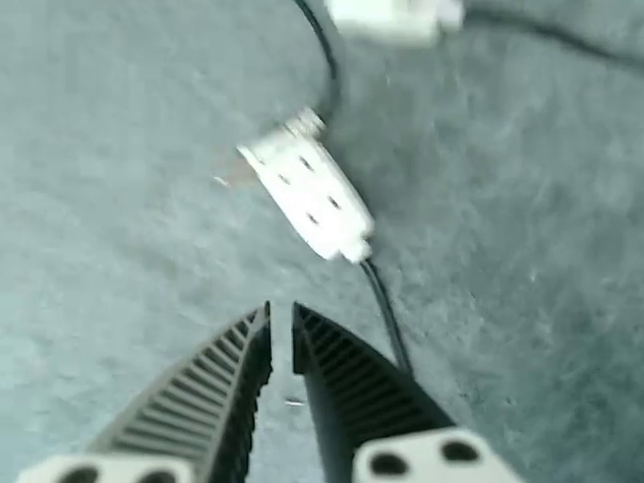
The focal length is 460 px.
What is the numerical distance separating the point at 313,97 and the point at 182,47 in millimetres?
78

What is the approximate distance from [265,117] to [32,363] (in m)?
0.196

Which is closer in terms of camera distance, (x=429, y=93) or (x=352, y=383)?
(x=352, y=383)

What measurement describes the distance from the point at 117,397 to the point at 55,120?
0.522 feet

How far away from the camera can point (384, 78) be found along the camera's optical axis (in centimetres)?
21.5

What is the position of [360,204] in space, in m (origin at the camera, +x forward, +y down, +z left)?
(0.200, -0.016, -0.017)

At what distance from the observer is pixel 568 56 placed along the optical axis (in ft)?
0.641

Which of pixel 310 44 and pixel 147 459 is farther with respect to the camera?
pixel 310 44

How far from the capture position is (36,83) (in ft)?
0.871

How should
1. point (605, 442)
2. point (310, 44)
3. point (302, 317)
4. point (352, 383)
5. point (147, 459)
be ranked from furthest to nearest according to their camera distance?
point (310, 44) > point (605, 442) > point (302, 317) > point (352, 383) > point (147, 459)

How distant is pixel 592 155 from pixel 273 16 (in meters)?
0.161

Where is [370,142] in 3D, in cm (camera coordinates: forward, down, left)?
(21.6, -4.6, -2.3)

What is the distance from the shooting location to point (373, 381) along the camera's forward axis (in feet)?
0.321

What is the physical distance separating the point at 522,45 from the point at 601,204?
0.076 m

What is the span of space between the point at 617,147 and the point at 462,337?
4.01 inches

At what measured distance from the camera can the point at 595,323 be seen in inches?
7.59

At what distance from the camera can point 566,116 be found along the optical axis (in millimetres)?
195

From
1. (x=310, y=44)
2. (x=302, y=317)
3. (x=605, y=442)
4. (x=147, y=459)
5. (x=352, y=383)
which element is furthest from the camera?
(x=310, y=44)

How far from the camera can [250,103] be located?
231 millimetres

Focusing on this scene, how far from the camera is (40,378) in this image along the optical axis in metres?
0.264

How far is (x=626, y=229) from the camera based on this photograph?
0.623 feet

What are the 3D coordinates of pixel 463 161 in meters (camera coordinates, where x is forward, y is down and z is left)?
(0.205, -0.036, -0.063)

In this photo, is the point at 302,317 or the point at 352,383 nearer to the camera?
the point at 352,383
